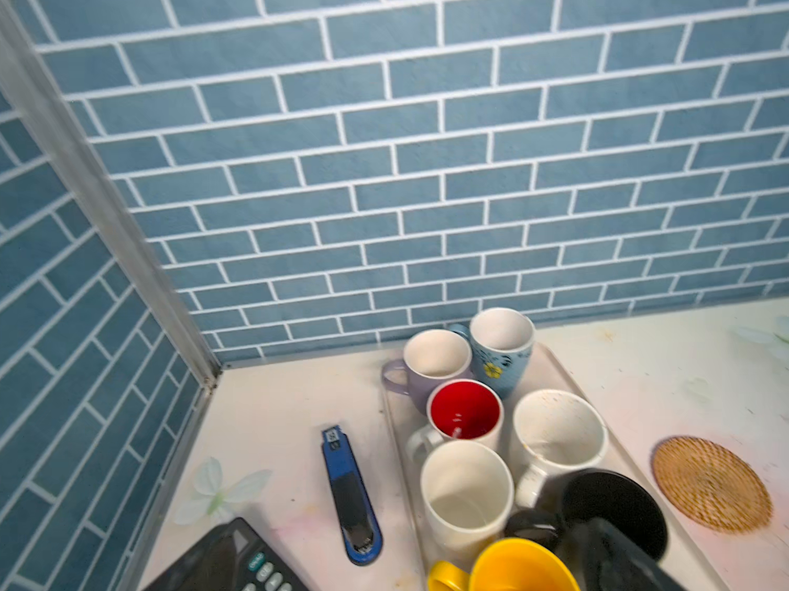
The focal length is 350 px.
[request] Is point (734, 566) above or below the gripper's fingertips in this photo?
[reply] Below
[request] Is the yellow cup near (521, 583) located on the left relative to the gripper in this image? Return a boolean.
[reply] False
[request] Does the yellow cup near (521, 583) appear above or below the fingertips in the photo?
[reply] Below
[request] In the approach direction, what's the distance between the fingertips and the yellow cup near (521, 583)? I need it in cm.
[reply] 11.0
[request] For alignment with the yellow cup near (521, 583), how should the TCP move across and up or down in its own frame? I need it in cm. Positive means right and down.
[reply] 9.6, 21.3
